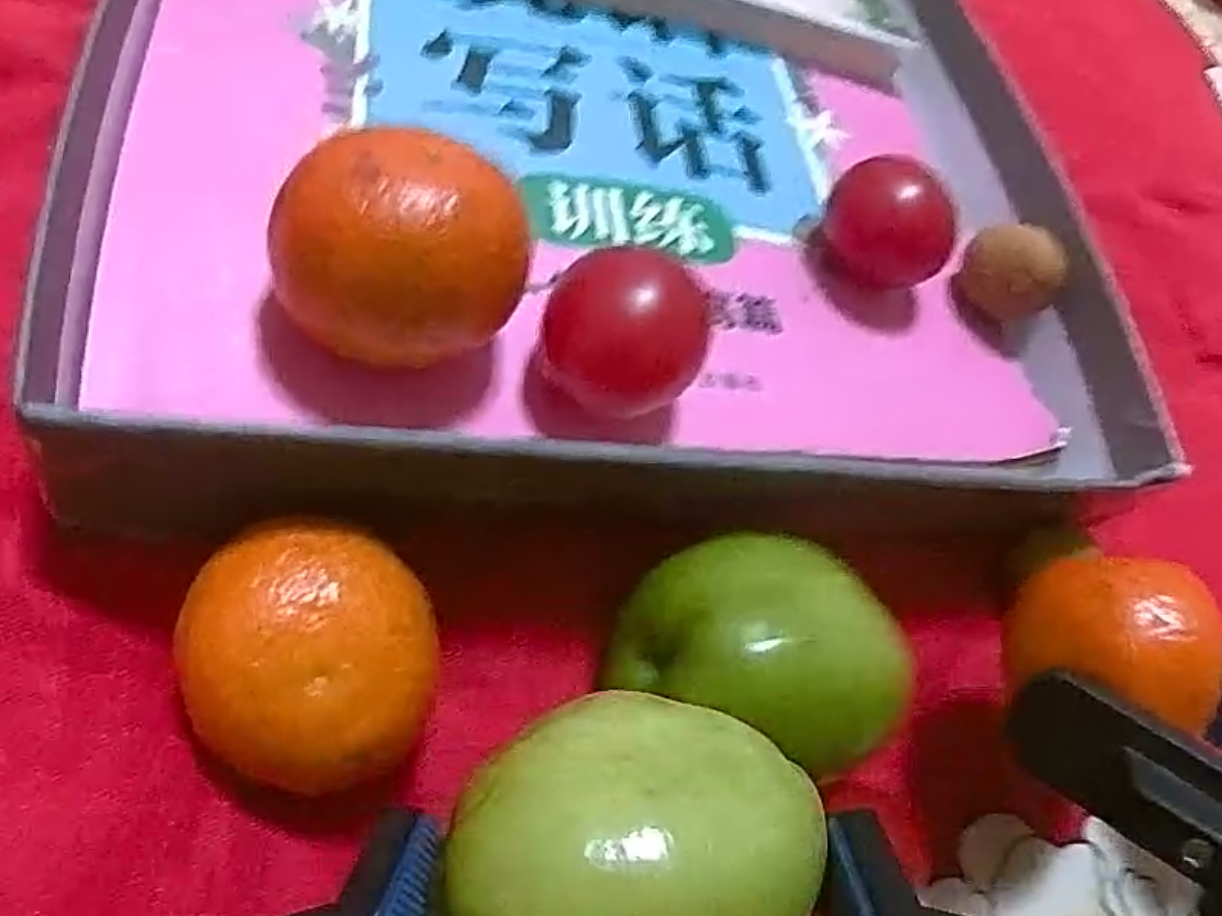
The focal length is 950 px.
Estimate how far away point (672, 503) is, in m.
0.148
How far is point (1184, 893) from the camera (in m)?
0.188
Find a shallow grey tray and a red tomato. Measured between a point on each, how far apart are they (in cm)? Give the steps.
Shallow grey tray: pixel (118, 476), depth ≈ 11.2 cm
Red tomato: pixel (627, 317), depth ≈ 14.8 cm
Offset in the image plane ≈ 7.4 cm
Depth offset = 14.8 - 11.2 = 3.6 cm
Distance = √(offset in the image plane² + depth offset²) = √(7.4² + 3.6²) = 8.2 cm
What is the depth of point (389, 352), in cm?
13.8
